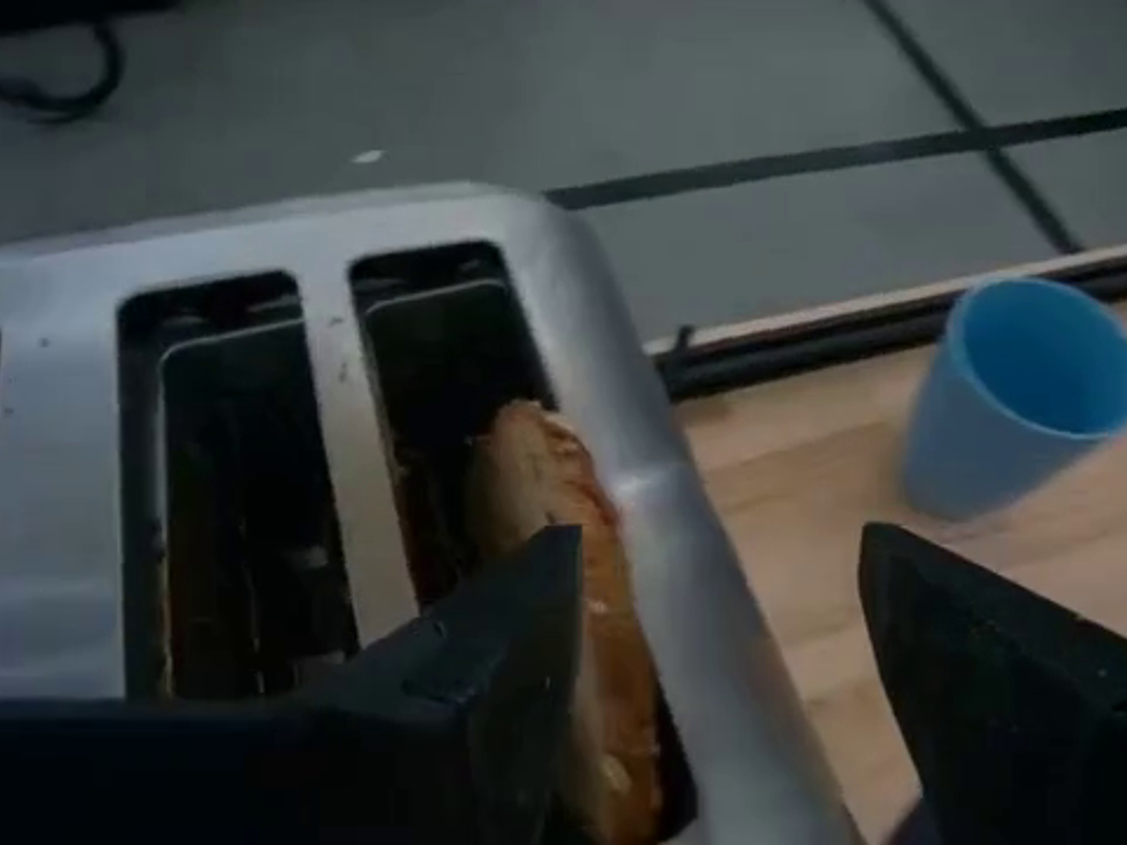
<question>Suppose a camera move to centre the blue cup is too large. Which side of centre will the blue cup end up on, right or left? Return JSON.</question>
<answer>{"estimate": "left"}</answer>
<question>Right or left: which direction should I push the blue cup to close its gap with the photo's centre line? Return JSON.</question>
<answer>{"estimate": "left"}</answer>
